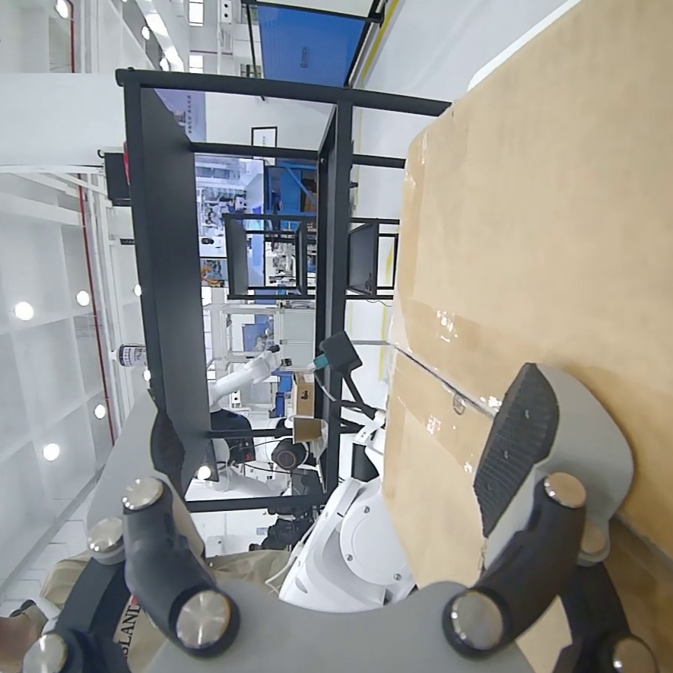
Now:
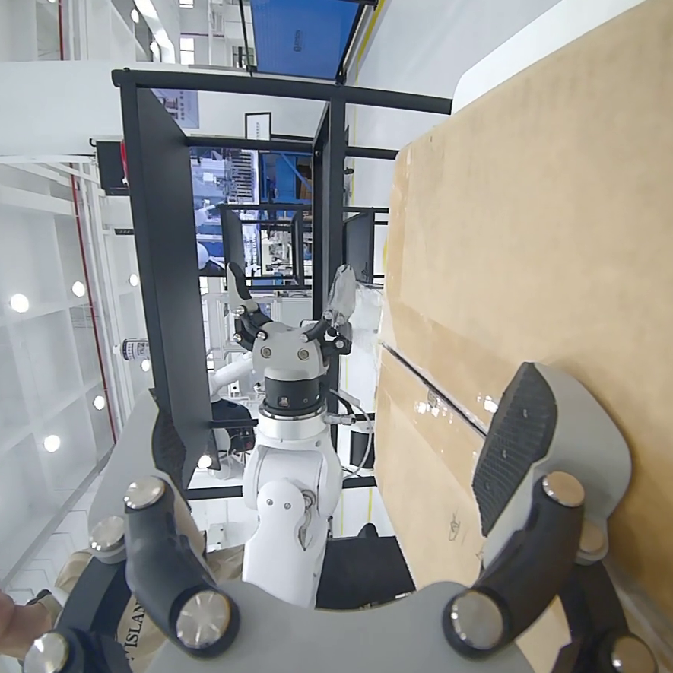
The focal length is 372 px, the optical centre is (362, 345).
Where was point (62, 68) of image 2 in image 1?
[72, 81]
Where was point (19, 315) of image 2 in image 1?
[23, 323]
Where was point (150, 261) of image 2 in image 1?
[151, 265]
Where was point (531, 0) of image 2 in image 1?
[536, 14]
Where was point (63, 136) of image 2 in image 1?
[71, 147]
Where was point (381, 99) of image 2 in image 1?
[389, 103]
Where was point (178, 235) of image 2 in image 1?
[180, 242]
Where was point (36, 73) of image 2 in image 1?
[47, 85]
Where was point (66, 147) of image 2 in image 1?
[74, 158]
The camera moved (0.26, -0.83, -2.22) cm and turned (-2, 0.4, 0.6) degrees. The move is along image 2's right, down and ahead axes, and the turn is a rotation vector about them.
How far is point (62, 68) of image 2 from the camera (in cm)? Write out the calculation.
Same point in image 1: (72, 81)
Lens distortion: too large to triangulate
Depth by eye ≈ 292.9 cm
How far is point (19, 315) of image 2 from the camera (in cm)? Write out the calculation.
Same point in image 1: (23, 323)
Lens distortion: too large to triangulate
Depth by eye ≈ 393.1 cm
